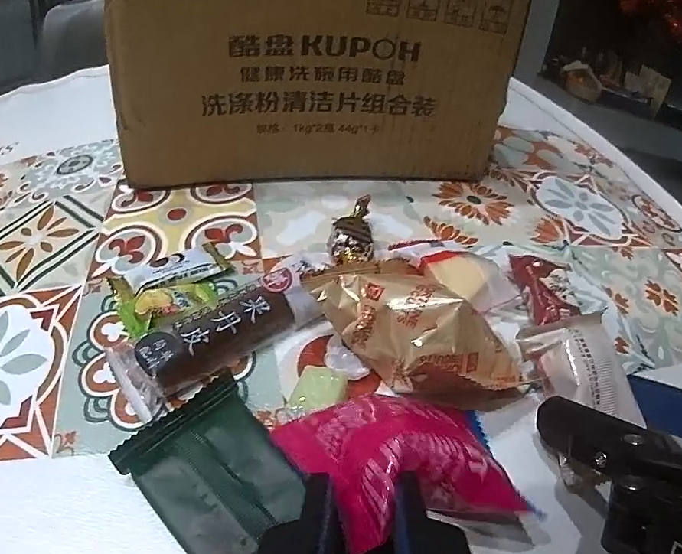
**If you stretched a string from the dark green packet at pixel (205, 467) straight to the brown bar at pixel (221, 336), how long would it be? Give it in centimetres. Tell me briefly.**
Straight line: 5.3 cm.

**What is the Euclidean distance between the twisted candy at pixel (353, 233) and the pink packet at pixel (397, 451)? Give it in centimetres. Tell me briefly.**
About 12.8 cm, straight-line.

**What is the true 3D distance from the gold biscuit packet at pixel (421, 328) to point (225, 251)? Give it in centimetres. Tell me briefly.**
About 12.2 cm, straight-line.

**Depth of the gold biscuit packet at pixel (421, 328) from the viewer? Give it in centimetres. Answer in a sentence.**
That's 15.1 cm.

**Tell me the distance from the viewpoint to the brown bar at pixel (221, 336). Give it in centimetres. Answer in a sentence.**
I'd say 17.1 cm.

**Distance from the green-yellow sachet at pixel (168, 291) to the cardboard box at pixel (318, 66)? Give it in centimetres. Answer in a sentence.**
I get 14.5 cm.

